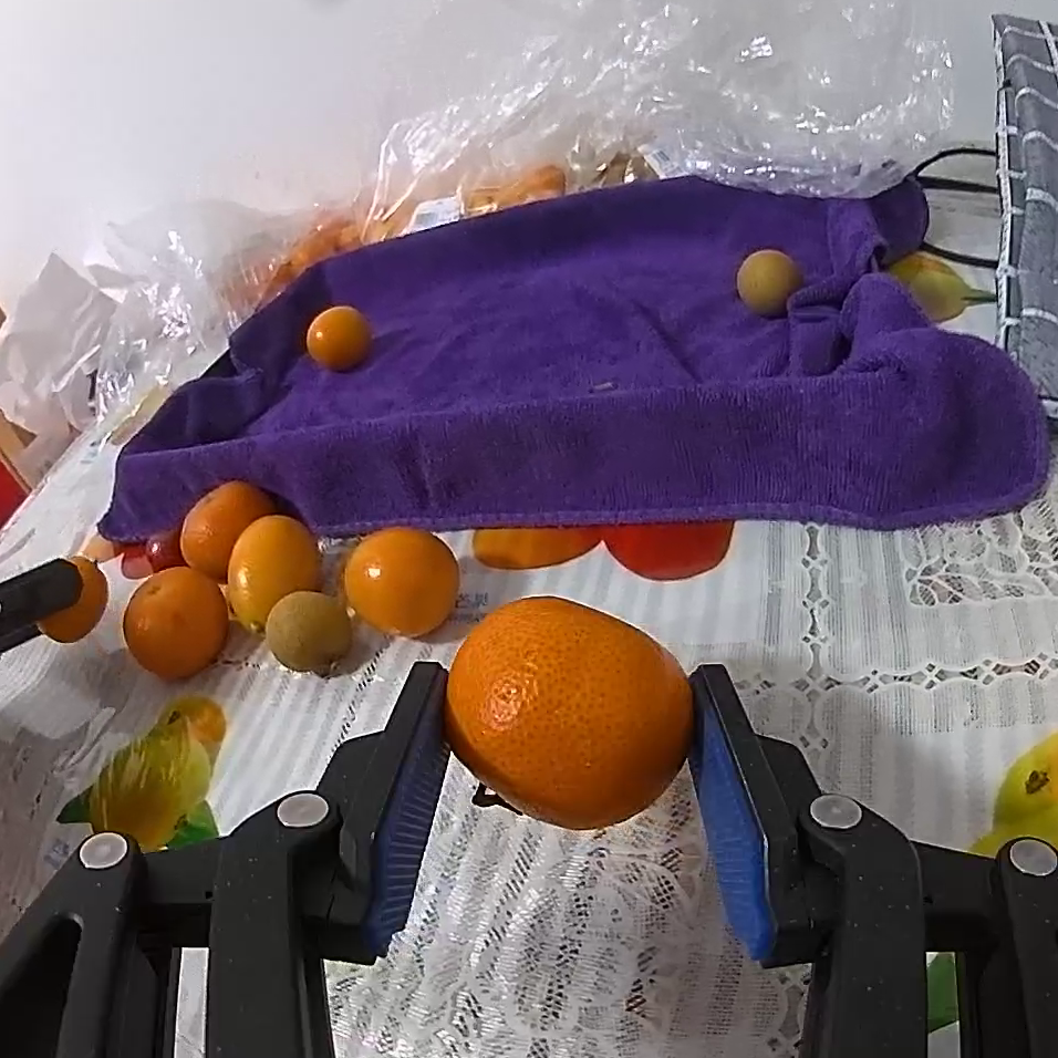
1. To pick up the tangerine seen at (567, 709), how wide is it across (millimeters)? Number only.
41
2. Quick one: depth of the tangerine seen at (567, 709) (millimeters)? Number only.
99
